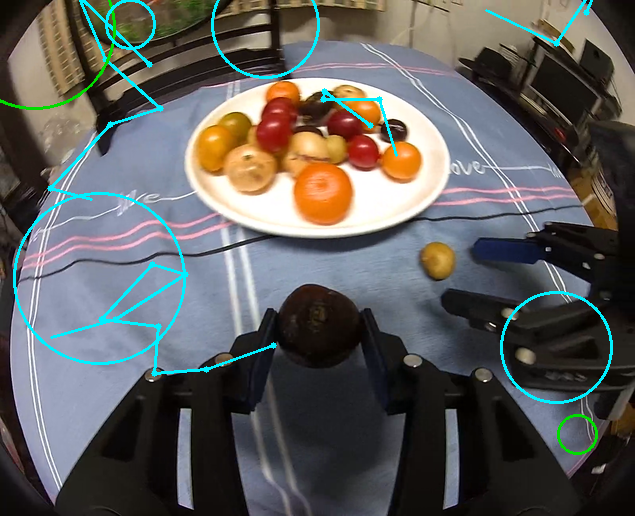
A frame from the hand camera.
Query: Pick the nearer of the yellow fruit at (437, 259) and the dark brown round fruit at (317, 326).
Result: dark brown round fruit
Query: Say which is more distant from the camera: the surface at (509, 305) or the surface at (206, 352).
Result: surface at (206, 352)
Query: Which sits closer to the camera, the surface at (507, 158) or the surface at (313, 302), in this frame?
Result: surface at (313, 302)
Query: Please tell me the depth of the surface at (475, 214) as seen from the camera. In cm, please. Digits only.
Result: 20.3
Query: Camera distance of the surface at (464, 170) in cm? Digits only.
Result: 23.1
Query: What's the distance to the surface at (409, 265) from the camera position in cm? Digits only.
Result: 17.8
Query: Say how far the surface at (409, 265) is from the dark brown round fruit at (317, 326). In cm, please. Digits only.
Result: 10.4
